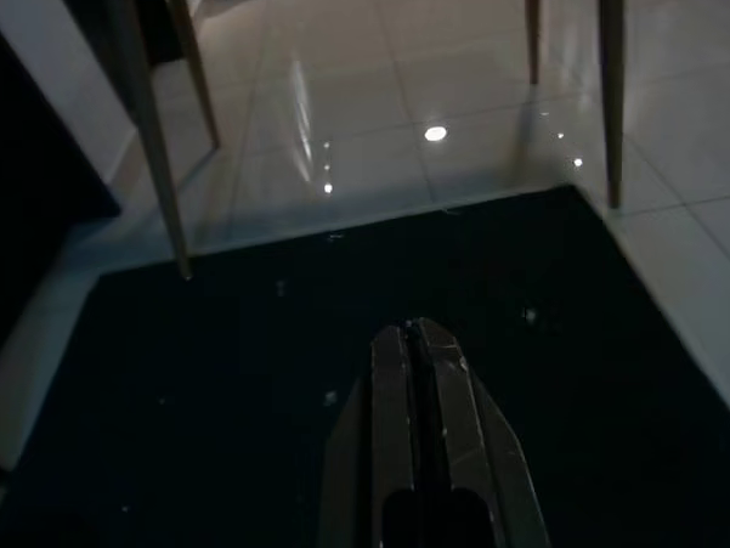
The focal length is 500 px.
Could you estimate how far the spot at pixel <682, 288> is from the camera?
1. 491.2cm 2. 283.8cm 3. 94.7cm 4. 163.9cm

3.

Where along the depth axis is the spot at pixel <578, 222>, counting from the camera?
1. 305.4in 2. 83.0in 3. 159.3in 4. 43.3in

4.

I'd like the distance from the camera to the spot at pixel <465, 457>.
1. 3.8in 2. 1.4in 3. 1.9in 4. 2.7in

4.

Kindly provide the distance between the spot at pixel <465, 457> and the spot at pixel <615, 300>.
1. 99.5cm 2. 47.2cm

1.

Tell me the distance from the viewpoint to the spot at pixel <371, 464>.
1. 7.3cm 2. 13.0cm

1.

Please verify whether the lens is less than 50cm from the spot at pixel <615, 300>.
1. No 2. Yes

1.

